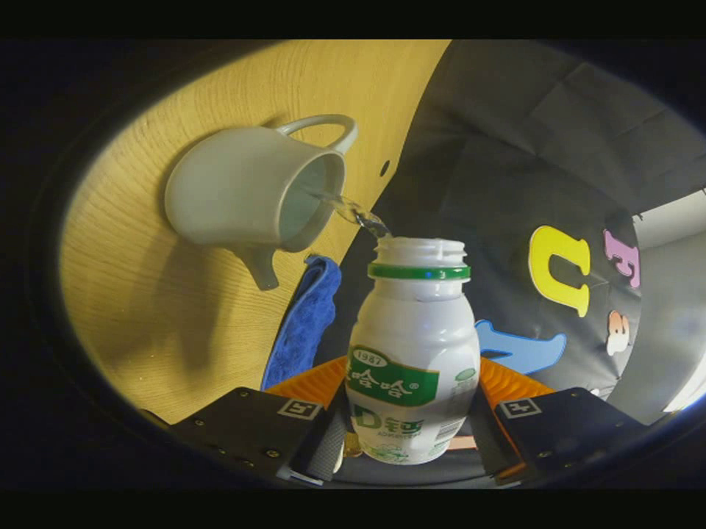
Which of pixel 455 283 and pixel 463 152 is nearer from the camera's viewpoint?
pixel 455 283

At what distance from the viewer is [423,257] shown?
83 millimetres

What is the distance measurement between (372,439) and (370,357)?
0.228 ft

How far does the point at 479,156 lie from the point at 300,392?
75.4 centimetres

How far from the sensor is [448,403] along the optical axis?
7.3 cm

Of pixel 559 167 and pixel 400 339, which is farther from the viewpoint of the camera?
pixel 559 167

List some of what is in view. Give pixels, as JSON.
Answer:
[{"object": "water bottle", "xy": [412, 353]}, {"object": "desk", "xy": [165, 323]}, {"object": "teapot", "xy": [254, 192]}, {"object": "blue cloth", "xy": [305, 316]}]

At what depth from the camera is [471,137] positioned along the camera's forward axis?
52.0 cm

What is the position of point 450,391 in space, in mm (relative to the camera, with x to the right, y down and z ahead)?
(39, 61, 72)

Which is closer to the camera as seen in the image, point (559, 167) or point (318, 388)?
point (318, 388)

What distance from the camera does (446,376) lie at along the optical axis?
7.1 centimetres

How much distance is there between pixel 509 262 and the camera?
50.8cm

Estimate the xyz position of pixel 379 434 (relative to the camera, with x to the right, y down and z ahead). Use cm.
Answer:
(0.8, 9.9, 8.1)

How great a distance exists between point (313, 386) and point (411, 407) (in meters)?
0.050

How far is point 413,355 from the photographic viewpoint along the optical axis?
0.240 feet

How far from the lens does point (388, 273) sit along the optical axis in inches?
3.33

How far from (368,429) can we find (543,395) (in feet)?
0.298

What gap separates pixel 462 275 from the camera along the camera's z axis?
3.24 inches
